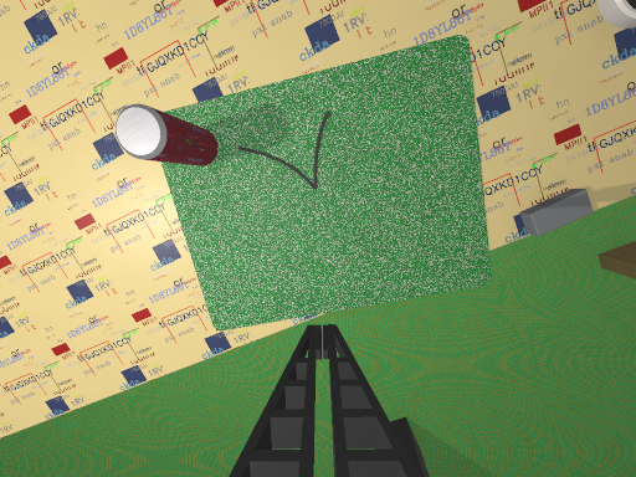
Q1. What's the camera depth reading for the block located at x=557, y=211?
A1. Approx. 0.372 m.

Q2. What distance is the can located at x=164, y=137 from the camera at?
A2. Approx. 0.273 m.

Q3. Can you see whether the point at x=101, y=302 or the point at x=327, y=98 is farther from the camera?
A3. The point at x=101, y=302.

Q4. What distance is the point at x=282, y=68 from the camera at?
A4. Approx. 0.376 m.

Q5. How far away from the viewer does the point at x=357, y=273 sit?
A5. Approx. 0.429 m.

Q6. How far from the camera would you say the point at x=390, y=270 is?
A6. Approx. 0.425 m.

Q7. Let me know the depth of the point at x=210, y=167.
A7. Approx. 0.407 m.

